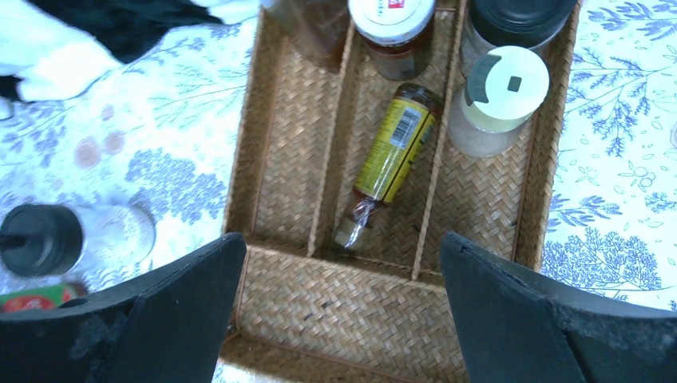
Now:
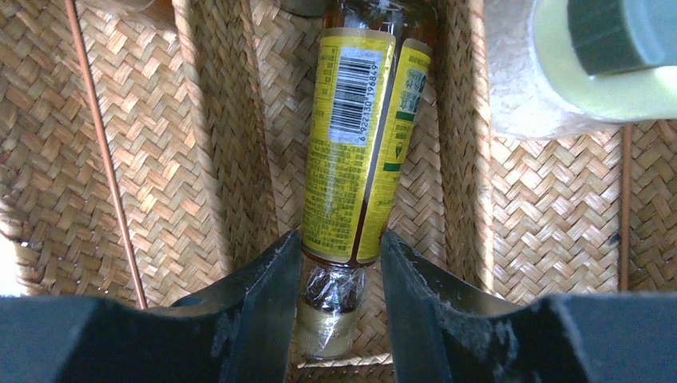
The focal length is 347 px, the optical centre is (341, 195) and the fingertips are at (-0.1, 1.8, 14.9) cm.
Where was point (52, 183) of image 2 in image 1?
[256, 114]
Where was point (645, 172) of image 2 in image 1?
[531, 188]
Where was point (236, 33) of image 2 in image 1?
[355, 76]
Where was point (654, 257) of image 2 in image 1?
[528, 232]
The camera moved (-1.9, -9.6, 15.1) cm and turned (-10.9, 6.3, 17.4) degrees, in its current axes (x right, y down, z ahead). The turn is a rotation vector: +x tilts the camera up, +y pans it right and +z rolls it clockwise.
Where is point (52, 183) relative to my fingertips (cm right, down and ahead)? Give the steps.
Match in image 1: (256, 114)
Lens distortion: small
Corrected for the turn = (256, 114) rotated by (10.9, -6.3, -17.4) degrees = (175, 76)
Disparity in x = 175 − 52 = 123 px
Pixels from centre = 175 − 341 = -166 px
Depth = (focal length × move right − pixels from centre × move ahead) / disparity = (347 × (-1.9) − (-166) × 15.1) / 123 = (-659.3 − (-2506.6)) / 123 = 1847.3 / 123 = 15.0 cm
Right of the camera ≈ -12.7 cm
Down from the camera ≈ -0.5 cm
Offset = (right, down, depth) − fingertips = (-12.7, -0.5, 15.0) − (-0.1, 1.8, 14.9) = (-12.6, -2.3, 0.1) cm
Between the fingers? no
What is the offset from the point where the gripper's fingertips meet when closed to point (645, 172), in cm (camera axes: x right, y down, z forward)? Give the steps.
Match in image 1: (531, 188)
Lens distortion: small
Corrected for the turn = (531, 188) rotated by (10.9, -6.3, -17.4) degrees = (470, 73)
Disparity in x = 470 − 645 = -175 px
Pixels from centre = 470 − 341 = 129 px
Depth = (focal length × move right − pixels from centre × move ahead) / disparity = (347 × (-1.9) − 129 × 15.1) / (-175) = (-659.3 − 1947.9) / (-175) = -2607.2 / (-175) = 14.9 cm
Right of the camera ≈ 13.3 cm
Down from the camera ≈ -1.0 cm
Offset = (right, down, depth) − fingertips = (13.3, -1.0, 14.9) − (-0.1, 1.8, 14.9) = (13.4, -2.8, 0.0) cm
Between the fingers? no
